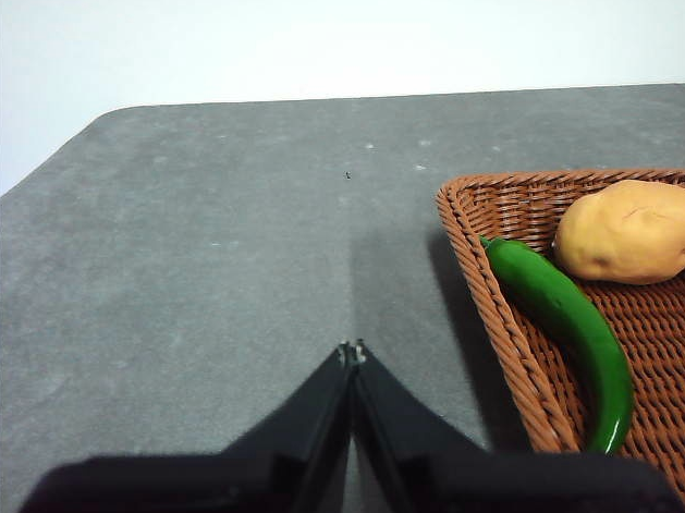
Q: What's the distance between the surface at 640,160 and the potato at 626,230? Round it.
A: 28 cm
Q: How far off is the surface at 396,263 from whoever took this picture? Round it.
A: 37 cm
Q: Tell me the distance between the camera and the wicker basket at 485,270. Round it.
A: 25 cm
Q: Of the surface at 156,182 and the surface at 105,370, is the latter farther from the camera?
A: No
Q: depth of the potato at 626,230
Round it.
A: 28 cm
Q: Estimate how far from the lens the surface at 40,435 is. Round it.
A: 25 cm
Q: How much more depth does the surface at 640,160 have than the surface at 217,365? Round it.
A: 22 cm
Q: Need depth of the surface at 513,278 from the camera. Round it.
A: 30 cm
